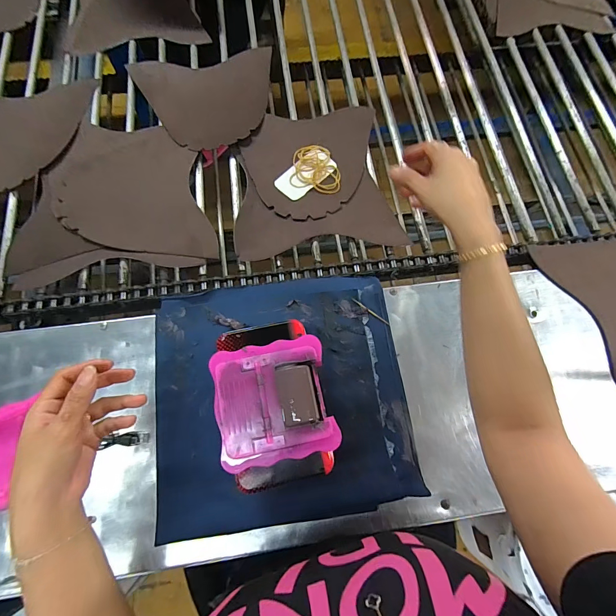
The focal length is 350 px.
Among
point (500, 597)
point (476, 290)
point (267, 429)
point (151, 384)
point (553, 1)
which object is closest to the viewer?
point (500, 597)

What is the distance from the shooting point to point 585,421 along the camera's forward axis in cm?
45.8

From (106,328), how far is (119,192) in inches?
8.74

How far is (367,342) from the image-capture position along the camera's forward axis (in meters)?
0.470

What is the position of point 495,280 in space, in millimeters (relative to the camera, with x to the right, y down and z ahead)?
(179, -27, 333)

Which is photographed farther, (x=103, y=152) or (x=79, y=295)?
(x=103, y=152)

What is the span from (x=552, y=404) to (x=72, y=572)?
0.444 m

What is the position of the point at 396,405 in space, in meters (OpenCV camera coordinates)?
(0.113, 0.125, 0.447)

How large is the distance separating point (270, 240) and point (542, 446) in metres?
0.413

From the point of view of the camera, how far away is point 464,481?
0.424m

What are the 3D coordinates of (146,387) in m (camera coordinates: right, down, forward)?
(-0.206, 0.101, 0.443)

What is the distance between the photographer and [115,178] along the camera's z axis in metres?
0.550

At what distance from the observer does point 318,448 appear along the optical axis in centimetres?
31.0

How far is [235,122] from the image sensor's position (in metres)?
0.596

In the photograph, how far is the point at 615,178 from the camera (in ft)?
1.944

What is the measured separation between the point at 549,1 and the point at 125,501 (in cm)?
117.7

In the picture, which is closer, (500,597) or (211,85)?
(500,597)

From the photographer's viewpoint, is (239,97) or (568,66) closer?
(239,97)

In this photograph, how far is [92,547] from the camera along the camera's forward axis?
309 millimetres

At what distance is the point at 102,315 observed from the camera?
49.9 cm

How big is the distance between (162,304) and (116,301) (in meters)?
0.085

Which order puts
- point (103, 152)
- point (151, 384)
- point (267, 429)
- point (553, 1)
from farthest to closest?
point (553, 1) → point (103, 152) → point (151, 384) → point (267, 429)

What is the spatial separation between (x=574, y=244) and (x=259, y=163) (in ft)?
1.702
